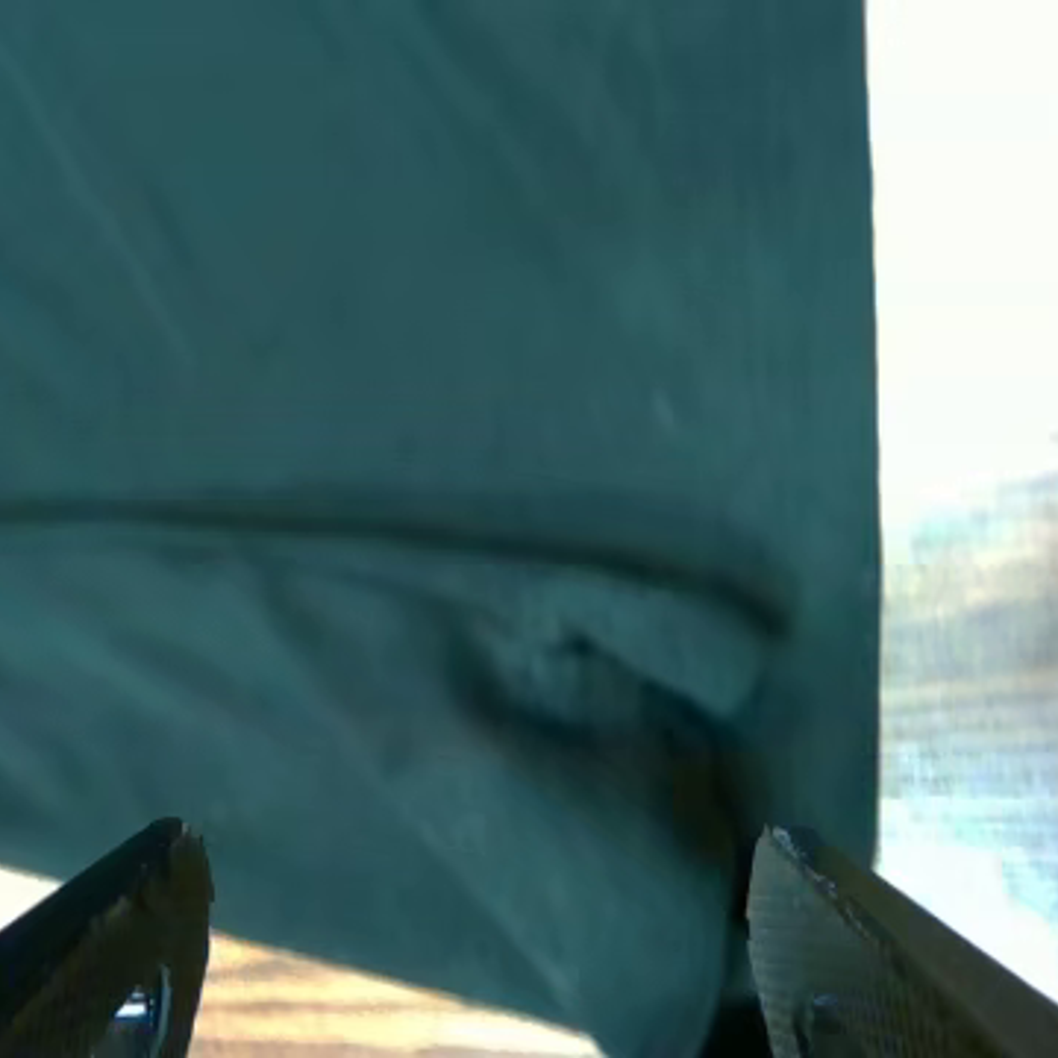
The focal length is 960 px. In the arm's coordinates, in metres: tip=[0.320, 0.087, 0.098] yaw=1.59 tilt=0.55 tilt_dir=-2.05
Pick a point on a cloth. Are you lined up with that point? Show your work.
Cloth: at (213, 383)
Going straight down, the gripper lands at: (736, 623)
Error right in the image ≈ -0.139 m
Error up in the image ≈ 0.044 m
Image right, in the arm's axes = (cos(yaw), sin(yaw)) = (cos(1.59), sin(1.59)) = (-0.019, 1.000)
Image up, in the arm's axes = (-sin(yaw), cos(yaw)) = (-1.000, -0.019)
Move = error right × image right + error up × image up = -0.139 × (-0.019, 1.000) + 0.044 × (-1.000, -0.019) = (-0.041, -0.140) m
Goal = tip + move = (0.320, 0.087) + (-0.041, -0.140) = (0.279, -0.053) m
Length of the move = √((-0.041)² + (-0.140)²) = 0.146 m
Lined up (within 0.02 m)? 0.146 ≥ 0.02, so no
